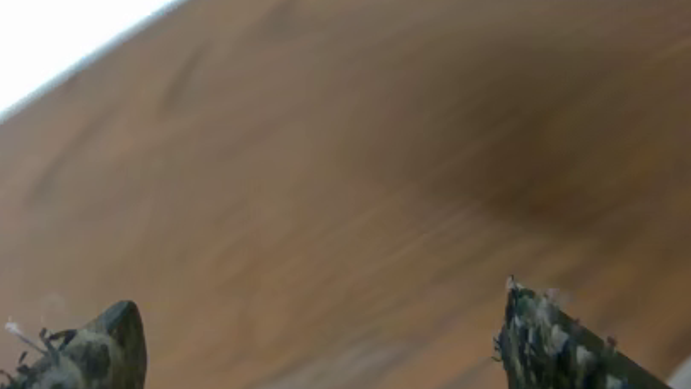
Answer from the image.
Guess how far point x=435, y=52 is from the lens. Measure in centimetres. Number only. 30.4
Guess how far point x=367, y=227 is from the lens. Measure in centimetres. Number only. 28.7
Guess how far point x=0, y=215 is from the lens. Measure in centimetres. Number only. 40.1
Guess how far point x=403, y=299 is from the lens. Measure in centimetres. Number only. 26.8
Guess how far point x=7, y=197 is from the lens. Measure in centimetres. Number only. 40.4
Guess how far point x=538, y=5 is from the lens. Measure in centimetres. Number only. 29.0
